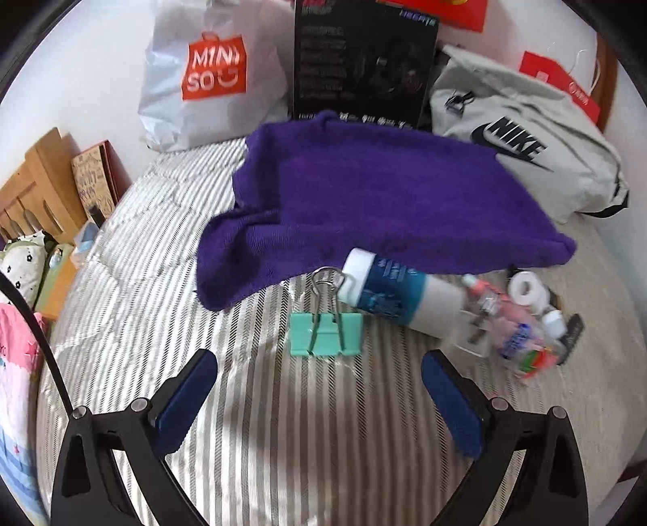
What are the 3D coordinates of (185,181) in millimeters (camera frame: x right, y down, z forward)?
(-166, -122, 256)

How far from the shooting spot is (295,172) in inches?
9.79

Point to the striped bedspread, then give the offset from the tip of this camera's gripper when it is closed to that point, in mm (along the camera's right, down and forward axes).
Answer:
(282, 445), offset (-20, 55, -17)

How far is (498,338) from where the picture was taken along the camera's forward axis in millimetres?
134

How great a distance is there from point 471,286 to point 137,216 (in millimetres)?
343

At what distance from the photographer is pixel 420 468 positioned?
104 millimetres

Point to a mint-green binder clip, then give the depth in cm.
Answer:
[325,333], 14.2 cm

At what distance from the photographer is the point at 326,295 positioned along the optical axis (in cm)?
17.1

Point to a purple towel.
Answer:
(364, 194)

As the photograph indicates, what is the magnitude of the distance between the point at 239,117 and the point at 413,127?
28.5 centimetres

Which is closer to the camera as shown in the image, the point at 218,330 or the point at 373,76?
the point at 218,330

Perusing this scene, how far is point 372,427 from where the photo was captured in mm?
120

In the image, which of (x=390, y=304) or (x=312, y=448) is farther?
(x=390, y=304)

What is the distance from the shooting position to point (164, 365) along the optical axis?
0.442 ft

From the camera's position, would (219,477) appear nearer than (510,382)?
Yes

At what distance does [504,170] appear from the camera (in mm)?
253

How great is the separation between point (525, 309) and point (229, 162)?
1.175 ft

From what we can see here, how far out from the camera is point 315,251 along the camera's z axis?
0.163 metres

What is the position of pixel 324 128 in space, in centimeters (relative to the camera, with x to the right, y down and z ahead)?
(0.6, -19.2, 27.2)

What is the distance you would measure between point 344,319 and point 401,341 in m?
0.043
